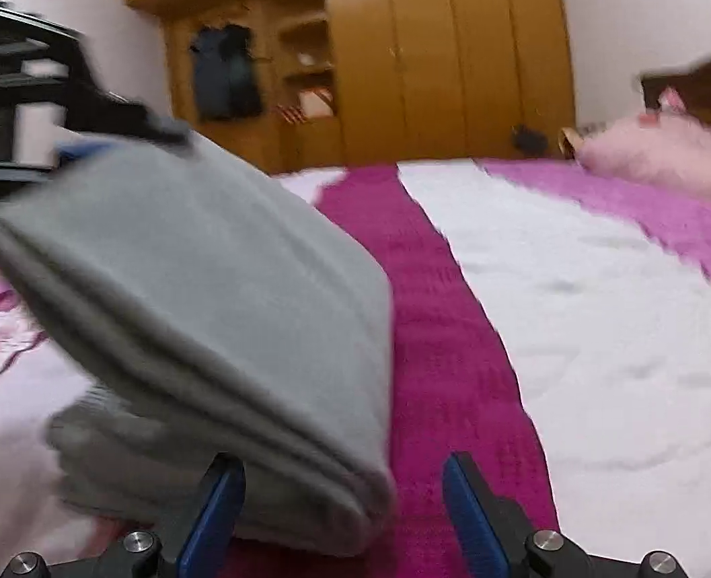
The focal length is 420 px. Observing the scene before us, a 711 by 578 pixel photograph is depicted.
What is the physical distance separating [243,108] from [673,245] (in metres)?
3.174

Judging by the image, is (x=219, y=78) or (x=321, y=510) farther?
(x=219, y=78)

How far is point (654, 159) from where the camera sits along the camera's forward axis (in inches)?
36.21

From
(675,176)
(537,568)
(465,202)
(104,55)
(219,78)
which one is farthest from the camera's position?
(219,78)

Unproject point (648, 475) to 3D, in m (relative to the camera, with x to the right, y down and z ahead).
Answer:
(0.108, 0.062, 0.112)

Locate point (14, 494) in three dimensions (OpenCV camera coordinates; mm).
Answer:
(-156, 86, 122)

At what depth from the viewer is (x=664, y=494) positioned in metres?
0.102

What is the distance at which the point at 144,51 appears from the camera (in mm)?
2607

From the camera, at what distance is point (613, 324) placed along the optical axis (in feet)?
0.743

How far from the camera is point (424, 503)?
0.126m

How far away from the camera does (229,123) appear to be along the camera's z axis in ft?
10.214

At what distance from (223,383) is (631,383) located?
183 millimetres

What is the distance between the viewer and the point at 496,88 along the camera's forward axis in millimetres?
2461

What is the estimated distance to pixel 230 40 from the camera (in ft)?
9.062

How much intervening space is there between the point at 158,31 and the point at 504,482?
3936 mm

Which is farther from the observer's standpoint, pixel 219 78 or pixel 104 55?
pixel 219 78

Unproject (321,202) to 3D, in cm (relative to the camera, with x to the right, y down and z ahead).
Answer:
(-5.7, -14.8, 69.6)

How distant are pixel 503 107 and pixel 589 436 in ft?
9.357

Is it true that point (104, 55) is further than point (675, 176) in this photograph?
Yes

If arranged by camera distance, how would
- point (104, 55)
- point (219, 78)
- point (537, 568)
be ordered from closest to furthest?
point (537, 568), point (104, 55), point (219, 78)

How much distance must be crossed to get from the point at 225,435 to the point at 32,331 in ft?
1.156

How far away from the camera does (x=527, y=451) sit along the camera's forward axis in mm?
138

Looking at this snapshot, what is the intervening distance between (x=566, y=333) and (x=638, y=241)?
271 mm
